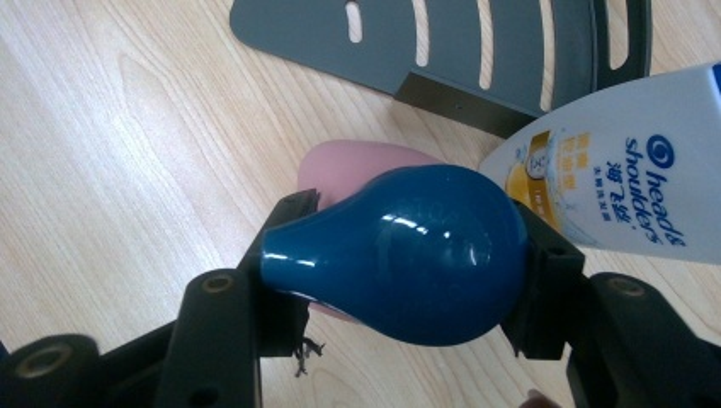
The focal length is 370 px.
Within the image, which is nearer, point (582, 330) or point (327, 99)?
point (582, 330)

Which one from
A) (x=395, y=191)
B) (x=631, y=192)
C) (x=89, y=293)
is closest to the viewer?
(x=395, y=191)

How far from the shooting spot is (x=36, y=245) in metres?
0.192

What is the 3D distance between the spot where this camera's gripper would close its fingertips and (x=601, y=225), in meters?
0.076

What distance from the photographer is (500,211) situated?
3.16 inches

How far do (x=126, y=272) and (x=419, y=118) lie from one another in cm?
18.3

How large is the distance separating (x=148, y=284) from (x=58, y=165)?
79mm

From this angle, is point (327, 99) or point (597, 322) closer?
point (597, 322)

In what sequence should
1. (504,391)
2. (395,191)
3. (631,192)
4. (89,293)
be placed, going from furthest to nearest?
(504,391)
(89,293)
(631,192)
(395,191)

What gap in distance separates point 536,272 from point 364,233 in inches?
1.44

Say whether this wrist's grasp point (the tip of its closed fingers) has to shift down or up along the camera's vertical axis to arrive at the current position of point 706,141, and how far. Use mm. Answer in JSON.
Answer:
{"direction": "up", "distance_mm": 21}

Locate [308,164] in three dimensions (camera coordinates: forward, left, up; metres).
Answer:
(0.204, 0.028, 0.022)

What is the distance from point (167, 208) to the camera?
200 millimetres

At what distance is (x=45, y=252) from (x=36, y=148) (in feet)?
0.180

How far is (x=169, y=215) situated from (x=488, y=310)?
0.180 meters

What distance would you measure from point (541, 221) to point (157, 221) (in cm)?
18.9

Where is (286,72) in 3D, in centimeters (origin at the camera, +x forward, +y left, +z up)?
(21.0, 4.2, 7.5)

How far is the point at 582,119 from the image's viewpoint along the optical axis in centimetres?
13.5

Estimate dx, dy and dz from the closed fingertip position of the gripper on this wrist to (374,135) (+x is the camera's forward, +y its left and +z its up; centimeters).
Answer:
(10.1, 0.0, 4.6)

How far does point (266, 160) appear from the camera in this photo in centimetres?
20.7

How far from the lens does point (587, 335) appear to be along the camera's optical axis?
0.069 metres

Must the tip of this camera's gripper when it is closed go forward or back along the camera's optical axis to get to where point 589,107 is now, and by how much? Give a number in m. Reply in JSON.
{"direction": "forward", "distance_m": 0.021}

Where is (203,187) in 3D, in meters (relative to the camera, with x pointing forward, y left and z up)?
(0.202, 0.086, 0.009)

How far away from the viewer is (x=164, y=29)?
20.3 cm

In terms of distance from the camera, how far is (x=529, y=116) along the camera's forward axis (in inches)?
7.17

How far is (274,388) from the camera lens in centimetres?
20.3

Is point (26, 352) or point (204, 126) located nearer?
point (26, 352)
